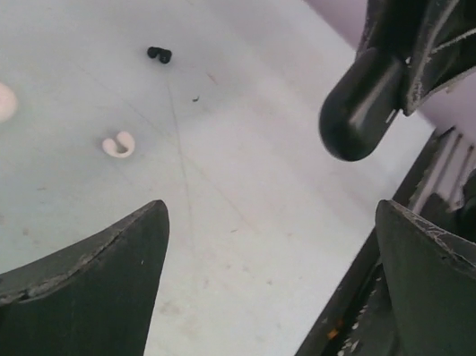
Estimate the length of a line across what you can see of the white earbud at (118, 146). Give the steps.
Physical span ≈ 2.6 cm
Opposite edges: (107, 152), (133, 139)
Span in pixels = √((133 − 107)² + (152 − 139)²) = 29 px
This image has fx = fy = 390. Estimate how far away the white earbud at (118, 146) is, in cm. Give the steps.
Depth = focal length × physical span ÷ span in pixels = 390 × 2.6 ÷ 29 = 35.0 cm
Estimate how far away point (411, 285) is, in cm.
10.6
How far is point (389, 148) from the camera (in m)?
0.572
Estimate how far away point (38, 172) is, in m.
0.308
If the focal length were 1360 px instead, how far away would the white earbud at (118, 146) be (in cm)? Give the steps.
Depth = focal length × physical span ÷ span in pixels = 1360 × 2.6 ÷ 29 = 121.9 cm
